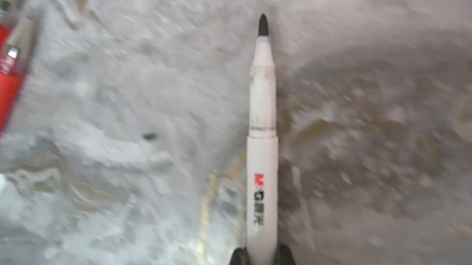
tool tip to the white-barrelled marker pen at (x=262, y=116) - 48mm
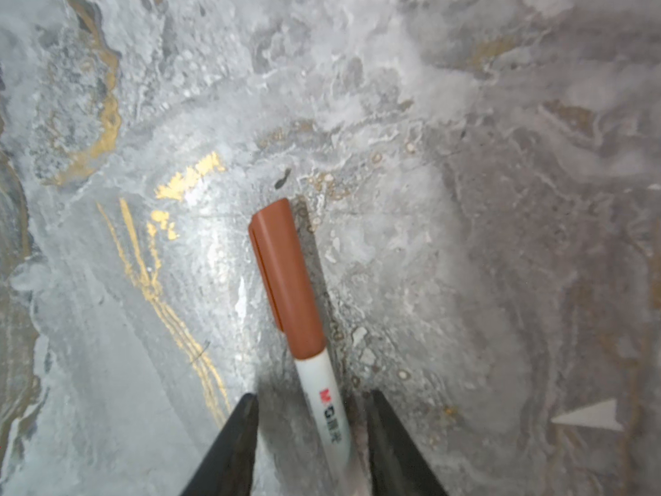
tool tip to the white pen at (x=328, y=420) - 9mm
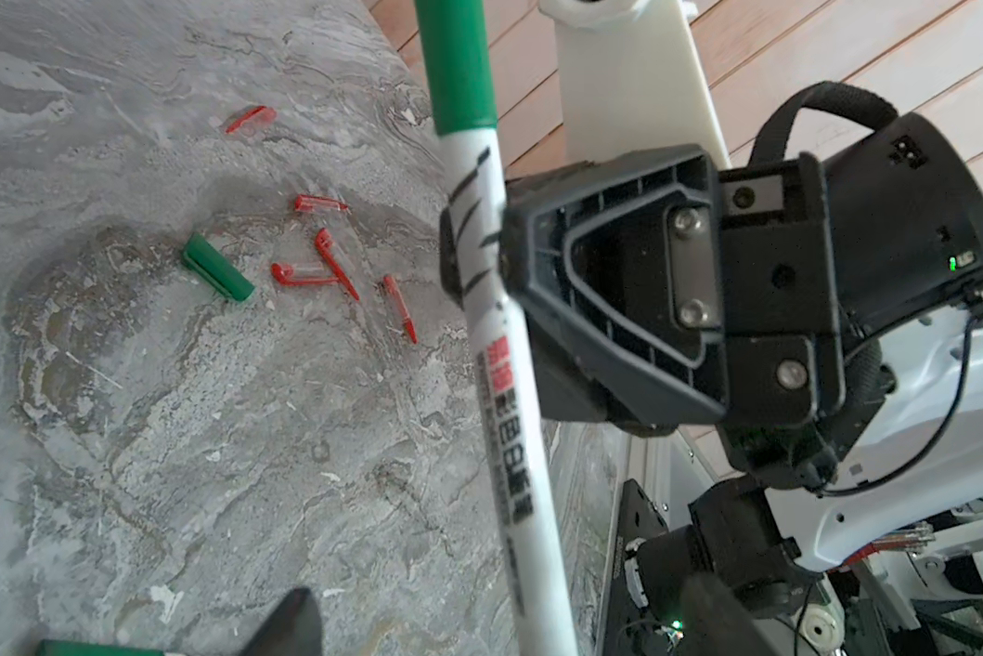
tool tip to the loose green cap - 282mm
